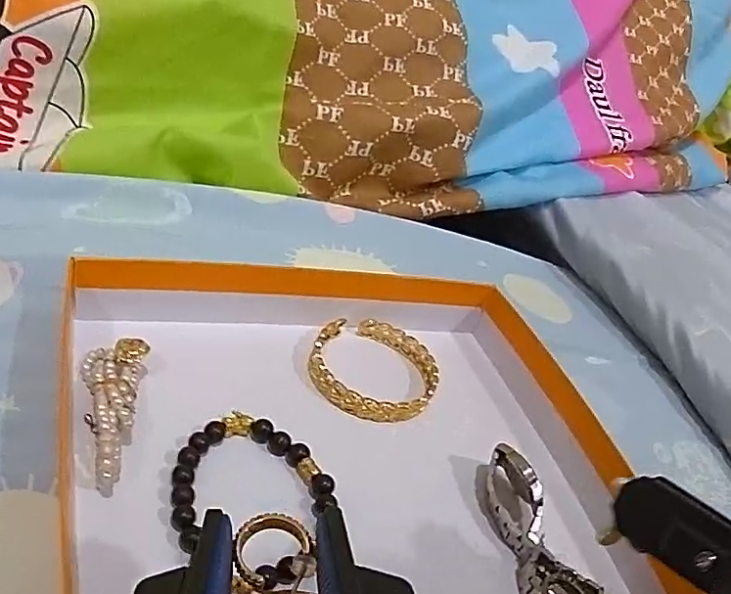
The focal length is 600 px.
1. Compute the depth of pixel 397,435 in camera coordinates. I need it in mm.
About 239 mm.
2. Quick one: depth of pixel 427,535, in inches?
About 8.0 in.
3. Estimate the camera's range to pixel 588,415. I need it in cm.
About 24.5 cm.
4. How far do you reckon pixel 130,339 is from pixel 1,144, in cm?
About 18.5 cm.
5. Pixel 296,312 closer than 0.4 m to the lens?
Yes.
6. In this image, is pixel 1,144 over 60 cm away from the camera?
No.
